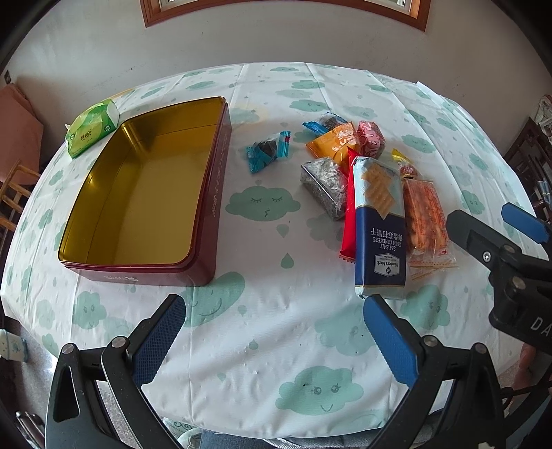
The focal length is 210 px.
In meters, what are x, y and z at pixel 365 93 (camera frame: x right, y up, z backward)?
(0.194, 0.301, -0.349)

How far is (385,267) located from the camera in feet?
0.482

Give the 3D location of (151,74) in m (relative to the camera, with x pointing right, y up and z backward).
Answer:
(-0.763, 0.993, -0.873)

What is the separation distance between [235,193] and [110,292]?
17.6 centimetres

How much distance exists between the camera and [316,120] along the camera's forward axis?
286 mm

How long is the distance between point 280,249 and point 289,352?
0.090m

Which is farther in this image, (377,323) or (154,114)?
(154,114)

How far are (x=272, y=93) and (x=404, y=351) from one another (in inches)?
16.32

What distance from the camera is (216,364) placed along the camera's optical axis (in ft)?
0.474

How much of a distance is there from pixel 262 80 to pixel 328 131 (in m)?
0.246

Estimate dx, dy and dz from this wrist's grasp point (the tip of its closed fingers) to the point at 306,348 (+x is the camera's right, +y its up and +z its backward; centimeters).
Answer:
(2.5, -5.6, -2.0)

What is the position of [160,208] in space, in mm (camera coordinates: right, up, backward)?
(-129, 29, -216)

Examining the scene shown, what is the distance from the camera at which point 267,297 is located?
171 millimetres

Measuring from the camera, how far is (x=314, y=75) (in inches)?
15.18

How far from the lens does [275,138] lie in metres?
0.219

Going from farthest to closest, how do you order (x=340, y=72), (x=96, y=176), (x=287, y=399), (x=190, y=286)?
1. (x=340, y=72)
2. (x=96, y=176)
3. (x=190, y=286)
4. (x=287, y=399)

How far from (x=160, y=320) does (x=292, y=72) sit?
1.743 ft

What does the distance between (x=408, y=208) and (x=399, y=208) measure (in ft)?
0.050

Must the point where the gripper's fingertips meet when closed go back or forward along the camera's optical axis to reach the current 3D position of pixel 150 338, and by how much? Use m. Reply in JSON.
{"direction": "back", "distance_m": 0.064}

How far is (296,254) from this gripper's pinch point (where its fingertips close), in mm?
63

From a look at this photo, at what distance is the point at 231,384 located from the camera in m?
0.137

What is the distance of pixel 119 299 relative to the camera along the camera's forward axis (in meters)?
0.167

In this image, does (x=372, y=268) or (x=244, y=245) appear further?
(x=244, y=245)

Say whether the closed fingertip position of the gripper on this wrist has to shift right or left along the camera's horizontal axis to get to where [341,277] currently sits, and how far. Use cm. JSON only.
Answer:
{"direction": "right", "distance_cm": 5.9}

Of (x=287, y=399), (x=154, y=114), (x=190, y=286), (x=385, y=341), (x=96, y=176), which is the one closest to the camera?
(x=385, y=341)

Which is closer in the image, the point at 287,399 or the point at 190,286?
the point at 287,399

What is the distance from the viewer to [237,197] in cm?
21.9
